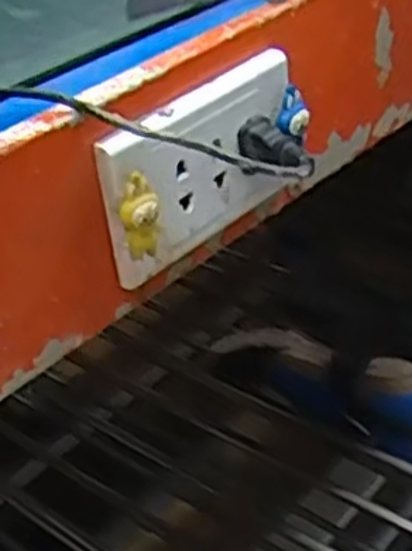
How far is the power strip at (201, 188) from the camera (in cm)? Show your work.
Opposite edges: (281, 50), (122, 287)
True span ≈ 12.8 cm
Span in pixels = sqrt((281 - 122)^2 + (287 - 50)^2) = 285 px
Focal length ≈ 920 px
Distance from the camera = focal length * true span / span in pixels = 920 * 12.8 / 285 = 41.3 cm
